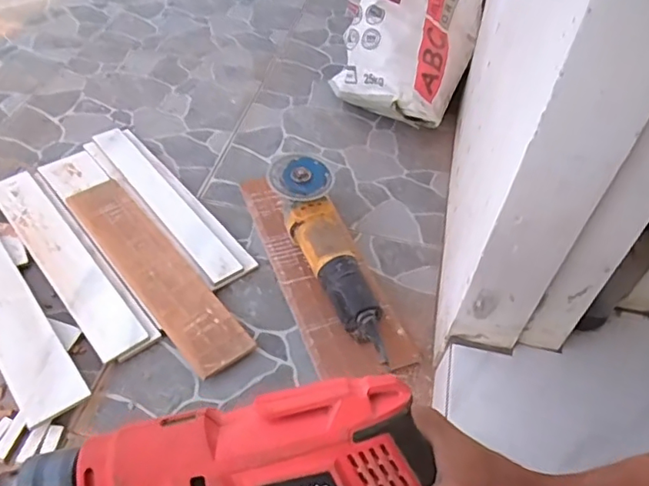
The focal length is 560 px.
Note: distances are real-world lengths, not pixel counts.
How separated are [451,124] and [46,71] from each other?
0.801 meters

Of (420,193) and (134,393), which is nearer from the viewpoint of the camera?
(134,393)

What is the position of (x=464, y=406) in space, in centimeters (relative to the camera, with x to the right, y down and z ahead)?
(14.7, 17.2, 59.5)

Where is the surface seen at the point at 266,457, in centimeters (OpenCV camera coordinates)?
(-2.8, 10.2, 26.8)

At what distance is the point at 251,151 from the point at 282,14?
508 mm

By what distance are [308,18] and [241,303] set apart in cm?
85.2

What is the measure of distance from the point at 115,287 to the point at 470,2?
782 millimetres

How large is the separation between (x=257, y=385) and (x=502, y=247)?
0.337 m

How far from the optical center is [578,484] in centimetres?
30.5

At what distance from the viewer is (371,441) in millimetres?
275

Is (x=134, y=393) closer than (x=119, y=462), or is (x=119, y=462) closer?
(x=119, y=462)

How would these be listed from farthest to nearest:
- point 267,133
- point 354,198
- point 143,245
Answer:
point 267,133
point 354,198
point 143,245

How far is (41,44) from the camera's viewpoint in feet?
3.872

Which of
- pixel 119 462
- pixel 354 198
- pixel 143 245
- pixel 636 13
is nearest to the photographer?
pixel 119 462

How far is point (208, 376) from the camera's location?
682 mm

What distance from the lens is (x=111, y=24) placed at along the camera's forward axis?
127.2cm

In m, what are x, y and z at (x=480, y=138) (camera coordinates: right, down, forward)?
(0.204, -0.138, 0.741)

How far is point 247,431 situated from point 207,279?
52.2cm

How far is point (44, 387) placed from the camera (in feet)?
2.108

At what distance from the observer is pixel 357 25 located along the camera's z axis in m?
0.979

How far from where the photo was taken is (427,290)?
0.814 m

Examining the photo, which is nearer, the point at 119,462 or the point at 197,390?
the point at 119,462

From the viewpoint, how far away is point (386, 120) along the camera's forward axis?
1.060 meters
